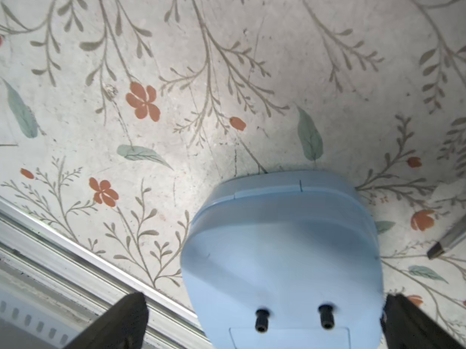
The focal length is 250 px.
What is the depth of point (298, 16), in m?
0.103
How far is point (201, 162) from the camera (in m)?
0.136
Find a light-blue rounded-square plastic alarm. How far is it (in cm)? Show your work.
Location: (281, 266)
Opposite edges: (182, 276), (381, 265)
Apparent size = √((381 − 182)² + (276 − 265)²) = 199 px
True size ≈ 8.7 cm
Distance = focal length × true size ÷ apparent size = 250 × 8.7 ÷ 199 = 10.9 cm
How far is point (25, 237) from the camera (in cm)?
17.8
